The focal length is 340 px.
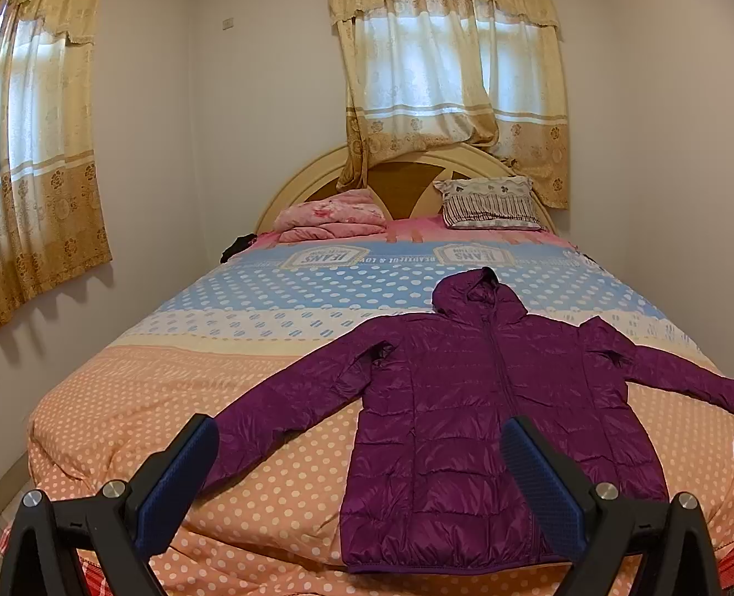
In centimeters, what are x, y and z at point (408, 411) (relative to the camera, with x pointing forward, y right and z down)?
(47.2, 6.1, 16.4)

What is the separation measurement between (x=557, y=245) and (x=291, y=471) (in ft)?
4.838

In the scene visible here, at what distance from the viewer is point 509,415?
422 millimetres

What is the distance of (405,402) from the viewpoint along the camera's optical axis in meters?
0.489

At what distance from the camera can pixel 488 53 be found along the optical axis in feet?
5.249

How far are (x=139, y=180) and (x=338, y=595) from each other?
85.57 inches

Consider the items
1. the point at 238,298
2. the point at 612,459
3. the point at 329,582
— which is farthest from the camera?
the point at 238,298

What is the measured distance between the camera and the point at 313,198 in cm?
208.5

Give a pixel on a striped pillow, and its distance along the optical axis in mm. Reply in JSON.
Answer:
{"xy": [491, 202], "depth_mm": 1743}

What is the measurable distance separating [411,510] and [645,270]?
2.217 m

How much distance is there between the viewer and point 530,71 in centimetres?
159.5

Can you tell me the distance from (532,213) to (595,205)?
23.04 inches

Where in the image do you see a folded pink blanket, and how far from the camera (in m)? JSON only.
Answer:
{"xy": [333, 213], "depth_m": 1.661}

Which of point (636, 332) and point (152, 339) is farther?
point (152, 339)

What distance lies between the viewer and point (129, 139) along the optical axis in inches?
58.30

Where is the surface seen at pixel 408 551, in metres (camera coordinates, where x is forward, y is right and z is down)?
(0.262, 0.042, 0.245)

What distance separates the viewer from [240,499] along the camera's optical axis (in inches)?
13.57

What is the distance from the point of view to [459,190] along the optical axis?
182.2 cm

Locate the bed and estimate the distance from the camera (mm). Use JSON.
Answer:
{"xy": [145, 379], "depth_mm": 576}
